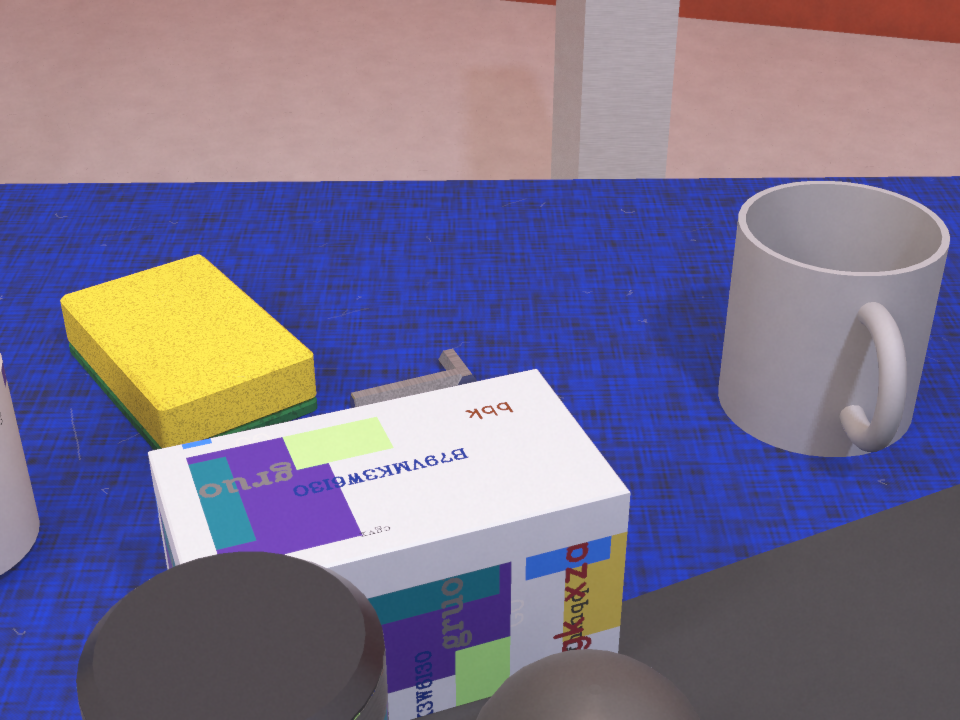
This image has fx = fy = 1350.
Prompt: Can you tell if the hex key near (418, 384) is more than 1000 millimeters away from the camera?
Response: Nope

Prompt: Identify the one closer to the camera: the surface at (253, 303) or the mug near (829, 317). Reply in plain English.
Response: The mug near (829, 317).

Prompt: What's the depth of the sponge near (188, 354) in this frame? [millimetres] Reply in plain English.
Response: I'd say 560 millimeters.

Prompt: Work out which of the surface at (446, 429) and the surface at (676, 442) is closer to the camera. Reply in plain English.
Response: Going with the surface at (446, 429).

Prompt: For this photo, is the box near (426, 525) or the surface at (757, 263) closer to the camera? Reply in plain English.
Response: I'd say the box near (426, 525).

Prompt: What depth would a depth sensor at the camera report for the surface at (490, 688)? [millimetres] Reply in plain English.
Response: About 436 millimeters.

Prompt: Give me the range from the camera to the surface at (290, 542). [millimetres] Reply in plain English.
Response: Close to 392 millimeters.

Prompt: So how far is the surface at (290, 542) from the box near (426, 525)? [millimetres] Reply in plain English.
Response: About 40 millimeters.

